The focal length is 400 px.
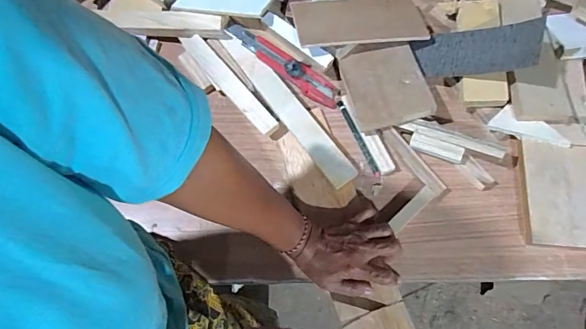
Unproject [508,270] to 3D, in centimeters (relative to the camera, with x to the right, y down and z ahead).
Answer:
(24.7, 12.2, 46.2)

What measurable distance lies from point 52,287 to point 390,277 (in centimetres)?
33.2

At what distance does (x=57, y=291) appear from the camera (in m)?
0.194

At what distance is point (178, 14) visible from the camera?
0.580 metres

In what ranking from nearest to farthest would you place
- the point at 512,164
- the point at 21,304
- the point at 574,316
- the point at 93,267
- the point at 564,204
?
the point at 21,304 < the point at 93,267 < the point at 564,204 < the point at 512,164 < the point at 574,316

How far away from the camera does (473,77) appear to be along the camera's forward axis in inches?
19.92

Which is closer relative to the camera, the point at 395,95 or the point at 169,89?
the point at 169,89

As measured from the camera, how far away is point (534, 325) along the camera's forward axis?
1114 mm

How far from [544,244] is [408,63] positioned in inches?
10.62

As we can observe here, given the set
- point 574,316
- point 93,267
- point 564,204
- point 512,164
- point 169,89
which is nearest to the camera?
point 93,267

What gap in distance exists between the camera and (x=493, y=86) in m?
0.503

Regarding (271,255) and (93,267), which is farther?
(271,255)

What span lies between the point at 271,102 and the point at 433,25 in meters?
0.272

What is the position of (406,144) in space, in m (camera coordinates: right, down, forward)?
(0.142, -0.025, 0.504)

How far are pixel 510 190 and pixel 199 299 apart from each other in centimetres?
39.5

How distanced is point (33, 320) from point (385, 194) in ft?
1.319

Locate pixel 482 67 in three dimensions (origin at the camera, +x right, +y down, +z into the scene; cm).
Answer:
(23.4, -12.0, 49.5)

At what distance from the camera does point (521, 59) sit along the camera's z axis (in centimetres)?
46.2

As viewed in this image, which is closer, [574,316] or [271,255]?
[271,255]

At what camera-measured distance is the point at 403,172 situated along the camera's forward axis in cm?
51.4

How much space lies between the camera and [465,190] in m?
0.498

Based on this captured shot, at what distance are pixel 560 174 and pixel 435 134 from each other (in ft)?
0.495

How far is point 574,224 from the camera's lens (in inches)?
17.91
